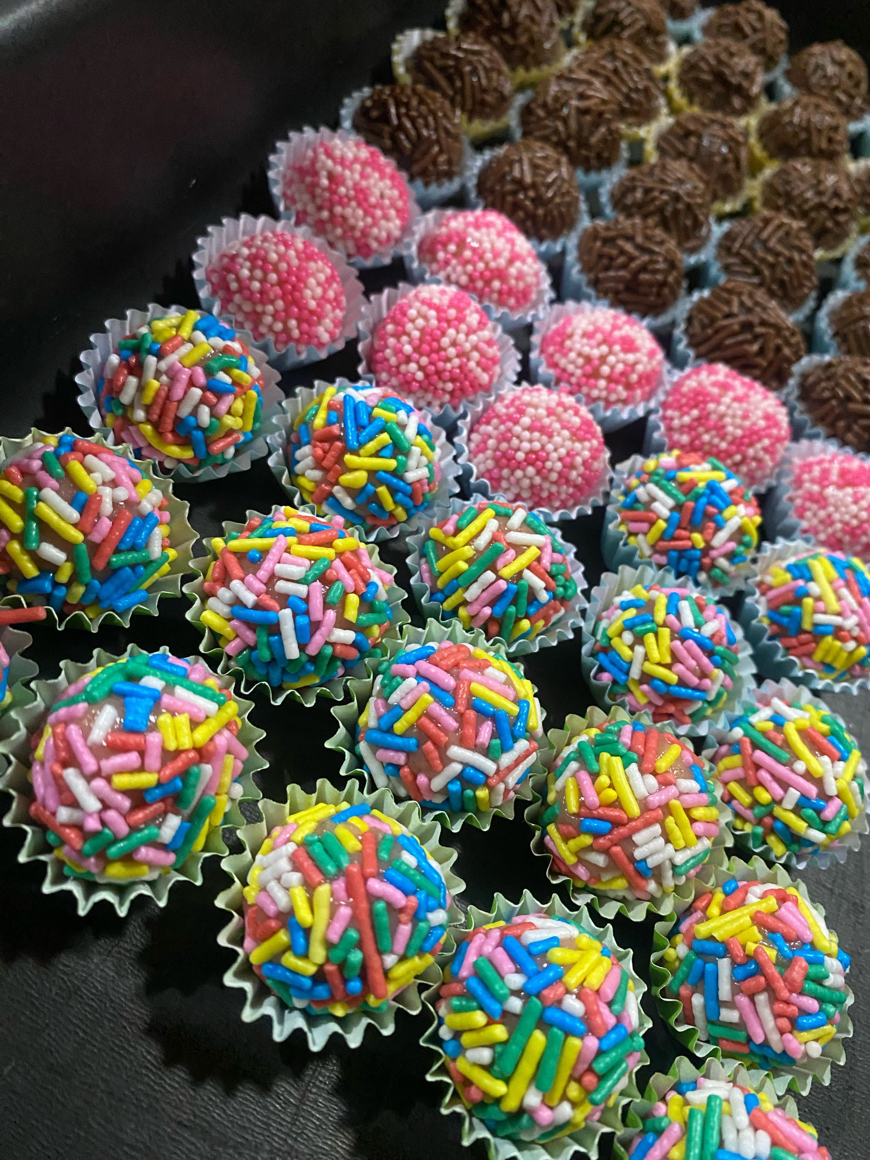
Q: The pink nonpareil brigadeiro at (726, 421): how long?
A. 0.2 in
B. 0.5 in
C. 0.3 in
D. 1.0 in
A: D.
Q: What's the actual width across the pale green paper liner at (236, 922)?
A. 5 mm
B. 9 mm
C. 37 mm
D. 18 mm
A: C.
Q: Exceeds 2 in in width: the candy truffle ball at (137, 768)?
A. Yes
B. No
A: B.
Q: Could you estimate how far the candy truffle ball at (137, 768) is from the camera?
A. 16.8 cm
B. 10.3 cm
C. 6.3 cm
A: A.
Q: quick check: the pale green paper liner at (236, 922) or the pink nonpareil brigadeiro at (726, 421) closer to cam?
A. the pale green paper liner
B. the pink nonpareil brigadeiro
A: A.
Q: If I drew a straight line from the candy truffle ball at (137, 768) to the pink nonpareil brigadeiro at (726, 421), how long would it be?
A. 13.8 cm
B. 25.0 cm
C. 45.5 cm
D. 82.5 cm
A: A.
